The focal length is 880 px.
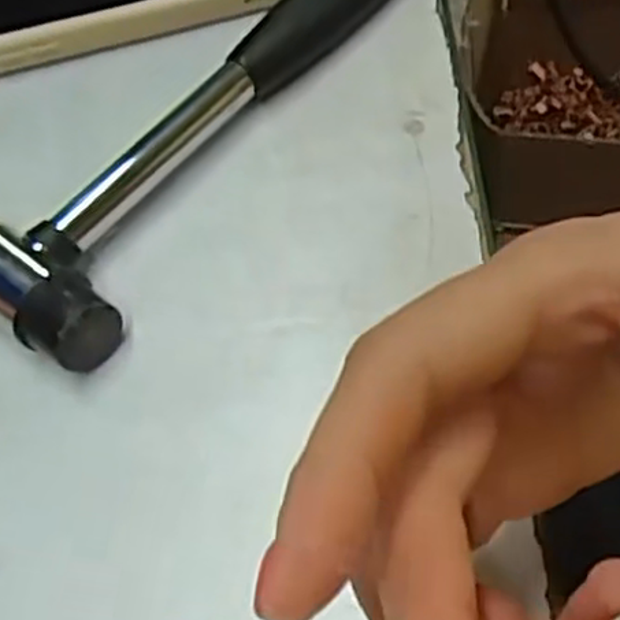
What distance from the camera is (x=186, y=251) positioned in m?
0.27

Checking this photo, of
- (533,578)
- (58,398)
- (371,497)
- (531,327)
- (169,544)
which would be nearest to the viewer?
(371,497)

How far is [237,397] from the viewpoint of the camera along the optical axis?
24.7 centimetres

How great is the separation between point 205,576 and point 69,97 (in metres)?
0.17

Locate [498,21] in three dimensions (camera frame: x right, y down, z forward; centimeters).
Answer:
(22.3, -33.5, 104.5)

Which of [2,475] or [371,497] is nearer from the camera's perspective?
[371,497]

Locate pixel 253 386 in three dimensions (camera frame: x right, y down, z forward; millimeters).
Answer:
(-15, 22, 248)

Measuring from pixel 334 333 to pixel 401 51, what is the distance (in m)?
0.11

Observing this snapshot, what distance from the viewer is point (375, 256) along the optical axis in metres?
0.26

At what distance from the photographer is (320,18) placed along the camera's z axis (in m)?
0.30

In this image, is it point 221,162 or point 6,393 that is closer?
point 6,393

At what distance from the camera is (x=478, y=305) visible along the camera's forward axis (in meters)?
0.14

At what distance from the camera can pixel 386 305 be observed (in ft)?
0.83

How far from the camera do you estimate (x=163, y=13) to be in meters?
0.31

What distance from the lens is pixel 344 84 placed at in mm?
294

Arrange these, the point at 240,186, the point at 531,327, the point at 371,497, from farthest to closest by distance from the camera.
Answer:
the point at 240,186, the point at 531,327, the point at 371,497

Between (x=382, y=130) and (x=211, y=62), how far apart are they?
7.2 cm

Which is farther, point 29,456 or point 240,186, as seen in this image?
point 240,186

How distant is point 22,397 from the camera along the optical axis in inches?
10.05

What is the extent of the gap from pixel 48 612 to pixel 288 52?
0.18 meters

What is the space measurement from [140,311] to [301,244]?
0.05m

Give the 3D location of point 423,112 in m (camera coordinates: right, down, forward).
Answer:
(0.037, -0.062, 0.286)

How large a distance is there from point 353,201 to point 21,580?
142mm
